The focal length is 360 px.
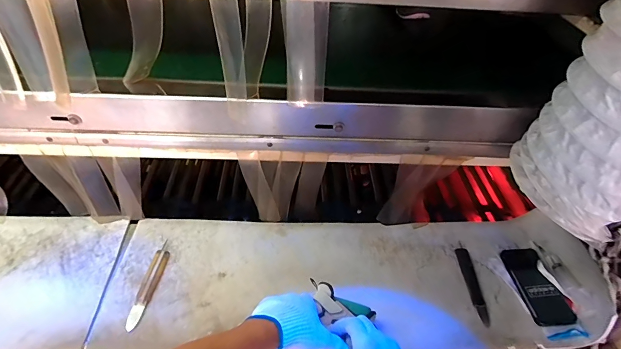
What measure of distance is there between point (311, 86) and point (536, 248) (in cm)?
62.5

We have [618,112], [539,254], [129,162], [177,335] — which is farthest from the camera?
[539,254]

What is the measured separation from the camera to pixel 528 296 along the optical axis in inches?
28.38

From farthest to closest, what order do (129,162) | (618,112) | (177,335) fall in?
(129,162)
(177,335)
(618,112)

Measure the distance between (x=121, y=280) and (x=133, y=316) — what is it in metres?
0.089

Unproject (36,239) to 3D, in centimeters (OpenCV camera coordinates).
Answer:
(-60.4, 14.3, 78.4)

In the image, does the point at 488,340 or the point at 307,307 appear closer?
the point at 307,307

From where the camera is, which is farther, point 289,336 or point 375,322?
point 375,322

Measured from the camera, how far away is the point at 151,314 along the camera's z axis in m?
0.670

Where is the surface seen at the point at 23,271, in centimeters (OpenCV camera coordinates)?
(-58.3, 19.8, 72.3)

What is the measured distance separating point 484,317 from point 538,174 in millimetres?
303

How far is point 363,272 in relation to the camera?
29.62 inches

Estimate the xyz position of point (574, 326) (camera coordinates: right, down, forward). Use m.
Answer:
(0.502, 0.288, 0.677)

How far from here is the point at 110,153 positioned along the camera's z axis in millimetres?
697

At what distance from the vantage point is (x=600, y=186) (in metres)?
0.504

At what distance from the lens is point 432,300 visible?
2.363ft

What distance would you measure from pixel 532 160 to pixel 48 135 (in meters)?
0.864

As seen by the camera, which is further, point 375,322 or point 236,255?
point 236,255

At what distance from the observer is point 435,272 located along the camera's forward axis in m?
0.765

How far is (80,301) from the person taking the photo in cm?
68.0

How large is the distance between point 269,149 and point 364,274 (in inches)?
12.92

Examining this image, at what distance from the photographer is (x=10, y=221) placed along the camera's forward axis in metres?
0.809

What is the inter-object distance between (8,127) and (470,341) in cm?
93.7
